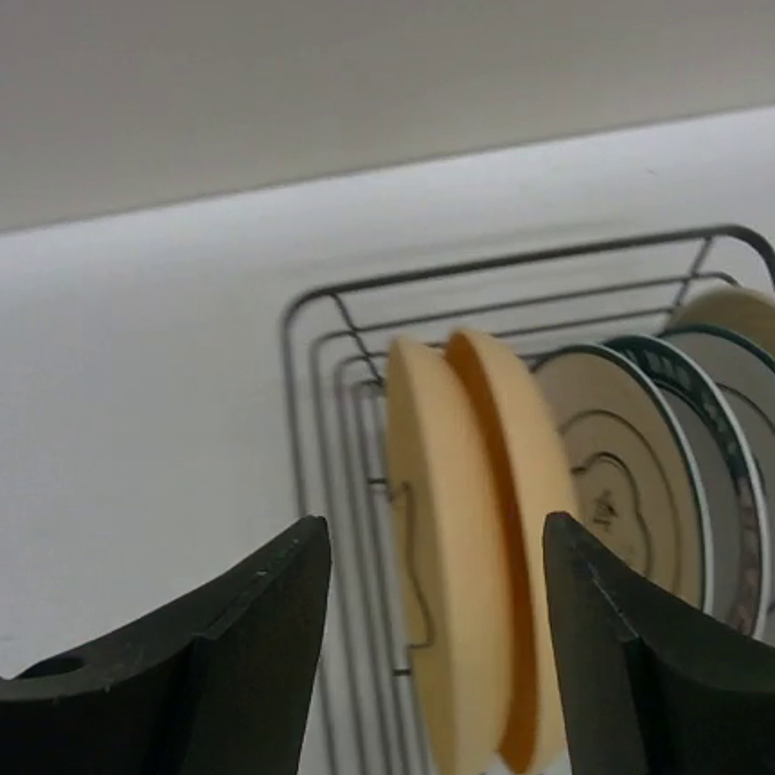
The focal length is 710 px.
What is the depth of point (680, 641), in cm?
8.0
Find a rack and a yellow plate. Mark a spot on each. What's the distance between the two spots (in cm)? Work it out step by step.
Rack: pixel (587, 292), depth ≈ 46.7 cm
Yellow plate: pixel (446, 511), depth ≈ 23.1 cm
Difference in the image plane ≈ 14.8 cm
Depth difference = 46.7 - 23.1 = 23.6 cm
Distance = √(difference in the image plane² + depth difference²) = √(14.8² + 23.6²) = 27.9 cm
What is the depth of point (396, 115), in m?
0.446
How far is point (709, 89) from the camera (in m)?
0.475
